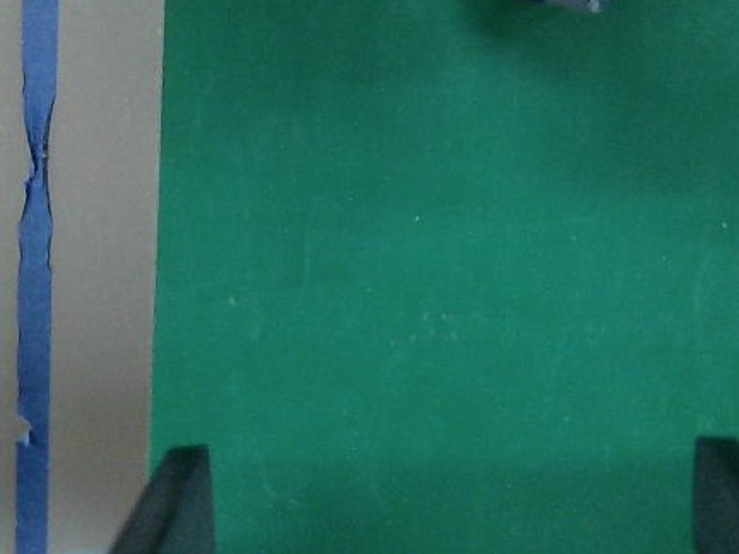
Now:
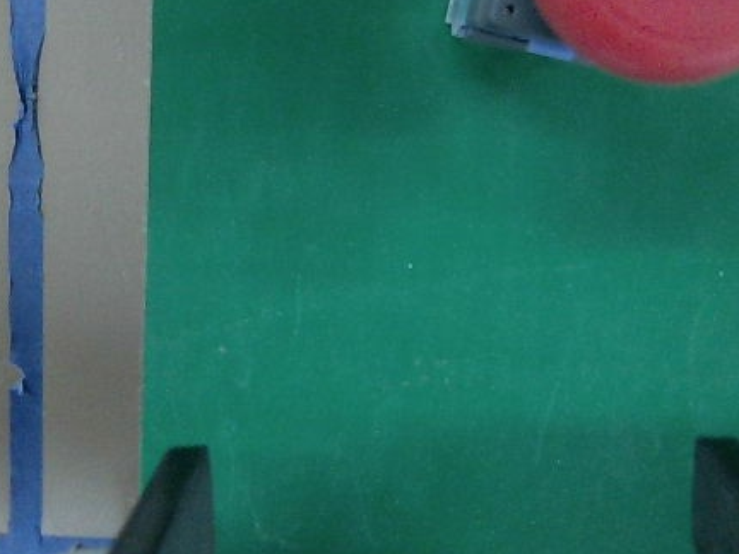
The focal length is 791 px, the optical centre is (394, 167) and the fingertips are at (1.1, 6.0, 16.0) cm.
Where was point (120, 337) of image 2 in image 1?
[125, 386]
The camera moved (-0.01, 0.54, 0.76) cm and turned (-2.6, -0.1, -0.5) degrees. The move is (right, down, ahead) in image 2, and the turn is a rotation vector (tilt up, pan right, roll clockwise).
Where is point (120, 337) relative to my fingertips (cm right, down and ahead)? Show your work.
Same point in image 1: (125, 386)
Lens distortion: small, but the shift is too small to rely on once the turn is undone
Depth by eye ≈ 24.3 cm
Right of the camera = (x - centre x) × depth / focal length = (120 - 394) × 24.3 / 791 = -8.4 cm
Down from the camera = (y - centre y) × depth / focal length = (337 - 167) × 24.3 / 791 = 5.2 cm
From the fingertips = (right, down, depth) - fingertips = (-8.4, 5.2, 24.3) - (1.1, 6.0, 16.0) = (-9.5, -0.8, 8.3) cm
Is that point where the fingertips would close? no
